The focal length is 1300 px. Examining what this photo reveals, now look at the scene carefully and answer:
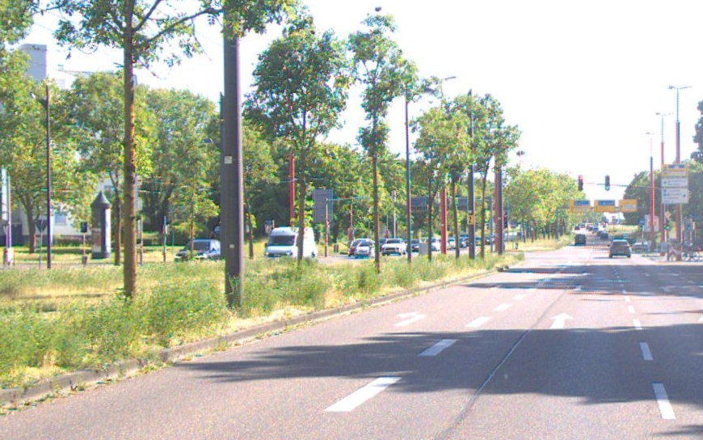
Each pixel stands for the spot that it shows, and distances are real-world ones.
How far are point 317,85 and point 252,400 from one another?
16851 mm

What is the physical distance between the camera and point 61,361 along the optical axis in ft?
46.0

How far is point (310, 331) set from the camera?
21536 millimetres

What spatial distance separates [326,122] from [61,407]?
55.6 ft

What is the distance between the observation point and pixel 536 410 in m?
11.5

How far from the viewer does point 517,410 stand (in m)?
11.5

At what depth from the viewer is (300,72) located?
28439 mm

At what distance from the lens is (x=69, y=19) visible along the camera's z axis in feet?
63.6

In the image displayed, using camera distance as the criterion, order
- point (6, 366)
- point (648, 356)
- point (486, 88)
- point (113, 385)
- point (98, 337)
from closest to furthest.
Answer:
point (6, 366) < point (113, 385) < point (98, 337) < point (648, 356) < point (486, 88)

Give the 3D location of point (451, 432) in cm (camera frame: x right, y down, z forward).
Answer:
(79, 160, 1034)

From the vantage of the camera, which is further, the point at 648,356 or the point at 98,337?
the point at 648,356

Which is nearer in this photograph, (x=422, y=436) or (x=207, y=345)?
(x=422, y=436)

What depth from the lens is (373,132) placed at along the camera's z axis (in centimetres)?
3810

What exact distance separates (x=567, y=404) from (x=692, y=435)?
2.04 m

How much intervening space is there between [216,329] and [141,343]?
3.14 meters

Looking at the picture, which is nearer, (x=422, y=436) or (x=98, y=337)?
(x=422, y=436)

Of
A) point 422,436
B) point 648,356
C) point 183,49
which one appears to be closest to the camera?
point 422,436

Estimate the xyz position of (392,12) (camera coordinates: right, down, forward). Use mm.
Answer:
(1194, -5740, 38096)

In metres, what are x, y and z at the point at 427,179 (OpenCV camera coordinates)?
(2.82, -1.43, 48.78)

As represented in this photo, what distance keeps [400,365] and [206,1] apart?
638 cm

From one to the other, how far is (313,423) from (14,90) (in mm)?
29303

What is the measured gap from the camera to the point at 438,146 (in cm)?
4805

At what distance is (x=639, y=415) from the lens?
36.9 ft
